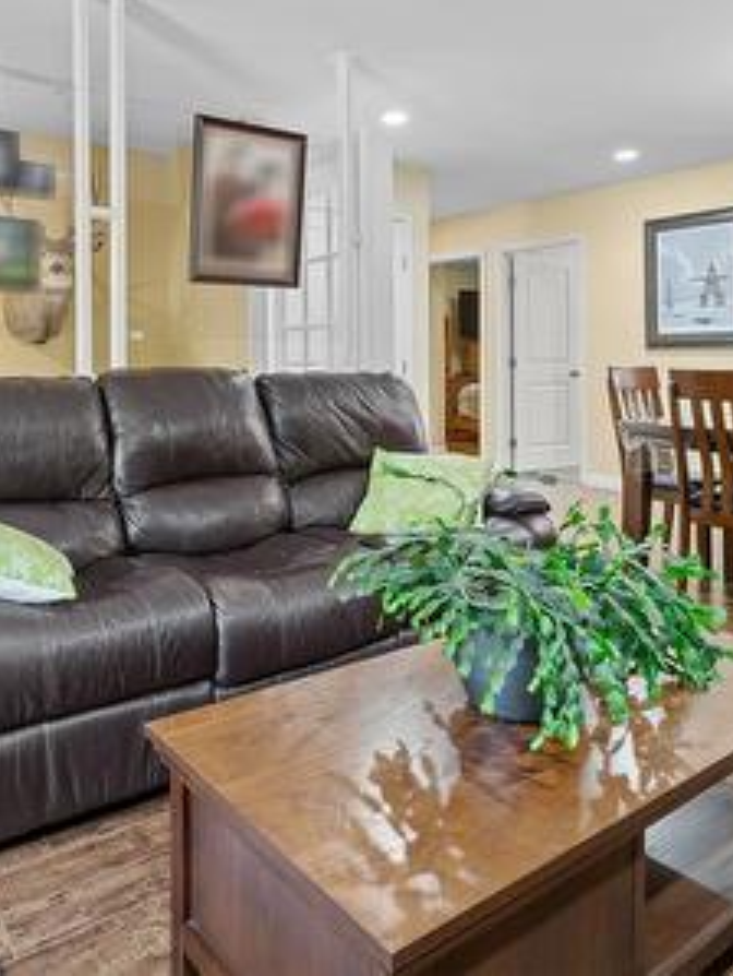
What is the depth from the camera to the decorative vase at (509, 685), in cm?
130.0
